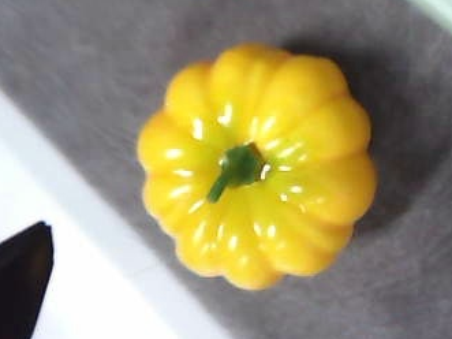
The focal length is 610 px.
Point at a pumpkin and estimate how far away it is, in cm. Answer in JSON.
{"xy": [257, 166], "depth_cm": 19.4}
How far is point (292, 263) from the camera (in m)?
0.19
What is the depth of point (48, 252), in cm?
12.3
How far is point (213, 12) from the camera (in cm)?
25.7
